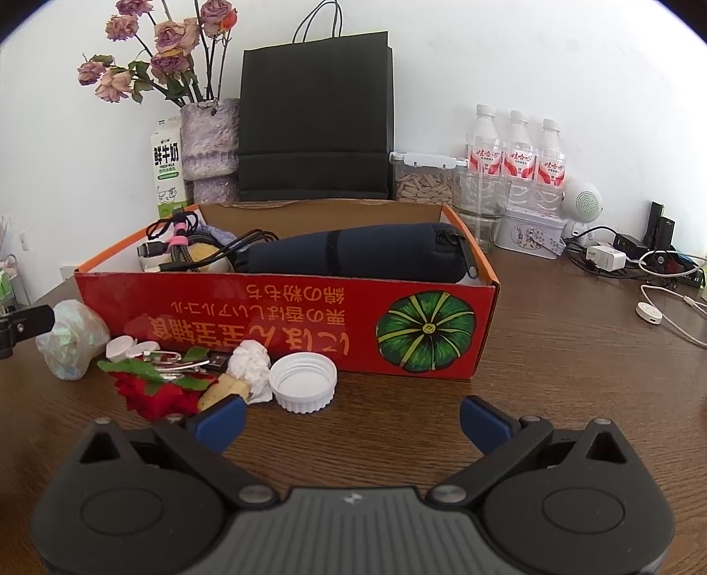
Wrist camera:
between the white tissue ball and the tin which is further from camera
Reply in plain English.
The tin is farther.
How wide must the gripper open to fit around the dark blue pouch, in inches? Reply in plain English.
Close to 1 inch.
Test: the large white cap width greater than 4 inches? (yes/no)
No
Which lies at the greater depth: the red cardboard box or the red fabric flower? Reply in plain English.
The red cardboard box, by depth.
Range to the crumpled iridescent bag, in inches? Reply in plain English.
The depth is 7 inches.
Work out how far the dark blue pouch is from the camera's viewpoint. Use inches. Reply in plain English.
7 inches, roughly.
